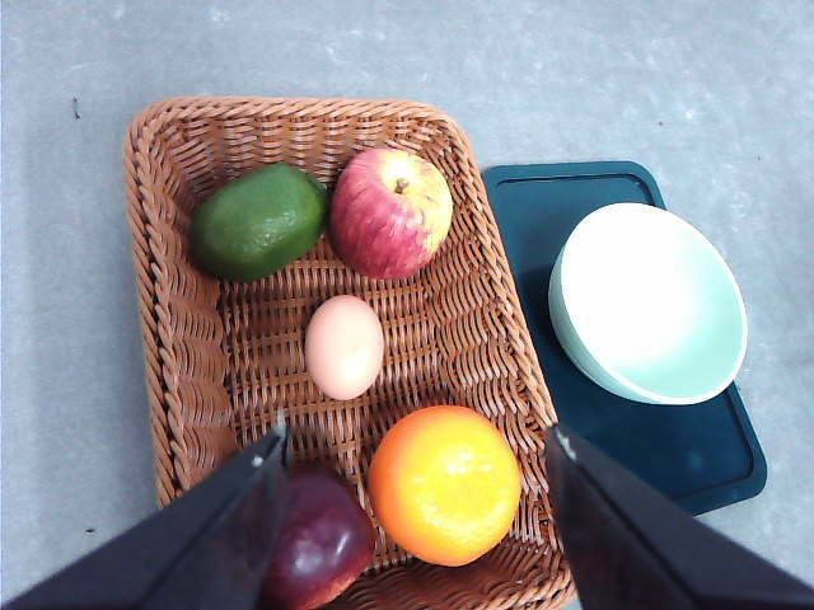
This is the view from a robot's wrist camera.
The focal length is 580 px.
Operator: In top-left-origin pixel coordinates, is the y of the egg at column 344, row 336 minus the y of the green fruit at column 261, row 221 negative or positive?
Robot: positive
Operator: If the green fruit at column 261, row 221 must leave the photo by the nearest side, which way does it travel, left or right?
Robot: left
Operator: If the red apple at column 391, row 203 were shoved sideways into the green fruit at column 261, row 221, which side of the red apple would take the hit, left or right, as the camera sees it?
Robot: left
